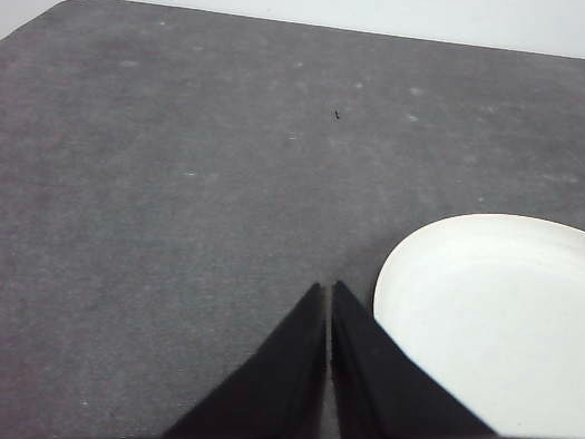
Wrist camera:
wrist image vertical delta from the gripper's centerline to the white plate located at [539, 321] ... 4 in down.
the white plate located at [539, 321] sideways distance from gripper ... 5 in right.
